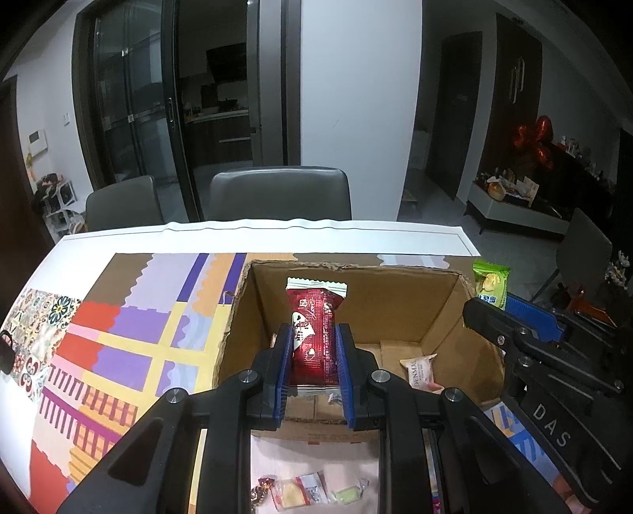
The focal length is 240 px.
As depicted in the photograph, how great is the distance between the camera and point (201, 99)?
263.4cm

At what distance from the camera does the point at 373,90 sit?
931 mm

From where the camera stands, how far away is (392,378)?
74 millimetres

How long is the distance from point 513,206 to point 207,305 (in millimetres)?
2476

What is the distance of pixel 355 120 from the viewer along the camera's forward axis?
1.050m

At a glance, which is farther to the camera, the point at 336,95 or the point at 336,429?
the point at 336,95

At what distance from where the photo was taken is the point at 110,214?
2.038ft

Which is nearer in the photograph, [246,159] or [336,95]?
[336,95]

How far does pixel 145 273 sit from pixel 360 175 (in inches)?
45.62

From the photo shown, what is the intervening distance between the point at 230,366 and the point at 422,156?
3611 millimetres

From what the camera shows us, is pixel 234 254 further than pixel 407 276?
Yes

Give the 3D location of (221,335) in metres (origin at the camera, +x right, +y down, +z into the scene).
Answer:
(-0.139, 0.101, 0.343)

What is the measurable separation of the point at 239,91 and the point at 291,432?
12.103ft

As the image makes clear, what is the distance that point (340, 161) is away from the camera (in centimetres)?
120.8

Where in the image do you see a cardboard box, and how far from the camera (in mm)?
(435,316), 282 mm

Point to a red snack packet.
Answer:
(315,336)

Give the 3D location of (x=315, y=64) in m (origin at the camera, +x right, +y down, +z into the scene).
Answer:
(0.012, -0.964, 0.846)

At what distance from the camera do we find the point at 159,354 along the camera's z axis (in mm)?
307

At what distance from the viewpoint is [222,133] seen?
271.4 cm
